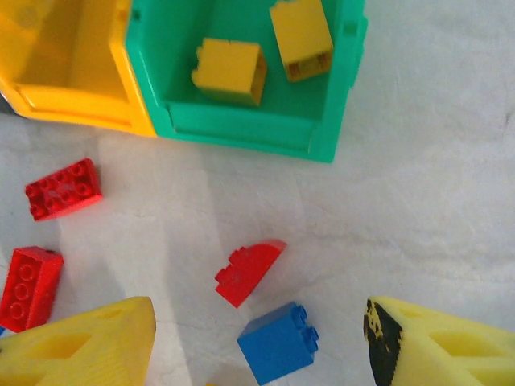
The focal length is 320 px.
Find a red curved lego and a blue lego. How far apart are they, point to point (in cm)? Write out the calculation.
Red curved lego: at (248, 273), depth ~ 20.0 cm
Blue lego: at (279, 342), depth ~ 19.4 cm
Difference across the image ~ 4.5 cm
Depth difference = 20.0 - 19.4 = 0.6 cm
Total distance = sqrt(difference across the image**2 + depth difference**2) = sqrt(4.5**2 + 0.6**2) = 4.5 cm
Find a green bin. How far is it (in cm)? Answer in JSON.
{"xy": [241, 133], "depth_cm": 19.8}
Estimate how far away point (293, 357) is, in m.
0.192
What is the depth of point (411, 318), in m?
0.075
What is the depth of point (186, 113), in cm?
19.9
